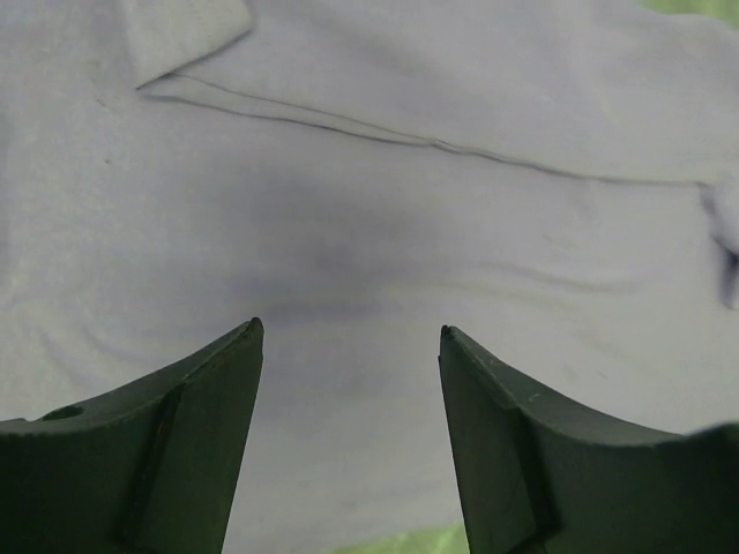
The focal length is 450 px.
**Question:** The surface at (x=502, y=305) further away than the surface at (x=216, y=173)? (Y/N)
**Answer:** Y

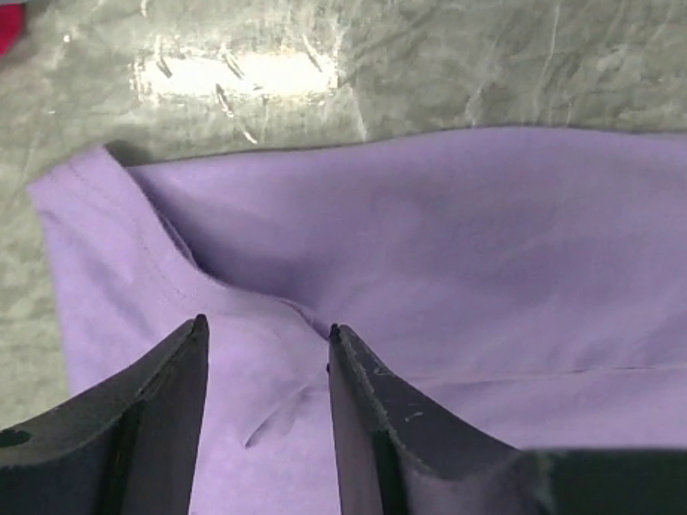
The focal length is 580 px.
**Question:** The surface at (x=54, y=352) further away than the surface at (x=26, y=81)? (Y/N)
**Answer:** Y

